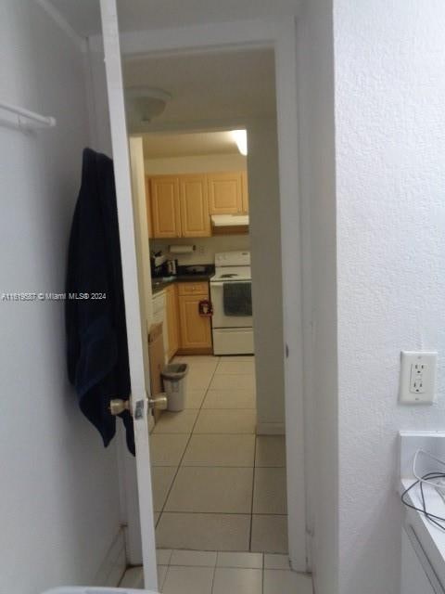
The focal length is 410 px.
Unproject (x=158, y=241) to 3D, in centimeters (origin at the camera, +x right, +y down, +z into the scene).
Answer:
(-84, -73, 538)

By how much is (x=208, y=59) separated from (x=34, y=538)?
1.81m

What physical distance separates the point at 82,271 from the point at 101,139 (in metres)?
0.63

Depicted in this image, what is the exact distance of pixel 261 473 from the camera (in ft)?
7.97

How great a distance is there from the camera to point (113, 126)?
3.27 ft

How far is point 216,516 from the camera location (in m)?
2.08

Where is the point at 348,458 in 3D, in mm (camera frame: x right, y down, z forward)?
(321, 411, 1042)

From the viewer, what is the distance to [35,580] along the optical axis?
1.14 m

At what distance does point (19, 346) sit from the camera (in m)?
1.12

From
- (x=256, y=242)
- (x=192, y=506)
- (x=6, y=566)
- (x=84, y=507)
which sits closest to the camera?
(x=6, y=566)

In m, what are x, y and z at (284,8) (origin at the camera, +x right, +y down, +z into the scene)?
(0.22, -1.01, 1.43)

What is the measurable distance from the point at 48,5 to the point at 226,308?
355 cm

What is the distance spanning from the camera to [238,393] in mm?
3693

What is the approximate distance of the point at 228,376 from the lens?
416 cm

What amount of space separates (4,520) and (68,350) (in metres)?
0.51

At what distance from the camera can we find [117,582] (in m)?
1.69

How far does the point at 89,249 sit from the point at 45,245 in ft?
0.44

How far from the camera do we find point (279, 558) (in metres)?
1.80

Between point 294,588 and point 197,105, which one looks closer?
point 294,588

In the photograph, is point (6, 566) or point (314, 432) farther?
point (314, 432)

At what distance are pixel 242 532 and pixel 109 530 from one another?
646 mm

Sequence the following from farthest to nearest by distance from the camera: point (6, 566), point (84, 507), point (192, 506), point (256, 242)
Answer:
point (256, 242) → point (192, 506) → point (84, 507) → point (6, 566)

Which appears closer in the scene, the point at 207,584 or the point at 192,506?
the point at 207,584
